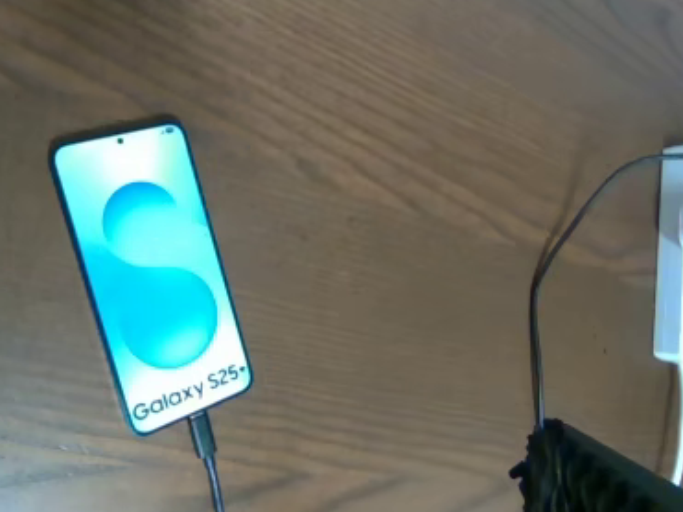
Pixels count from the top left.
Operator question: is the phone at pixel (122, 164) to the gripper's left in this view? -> yes
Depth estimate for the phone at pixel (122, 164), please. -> about 31.1cm
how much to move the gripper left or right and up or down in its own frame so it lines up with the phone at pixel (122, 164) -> left by 6.9cm, down by 2.7cm
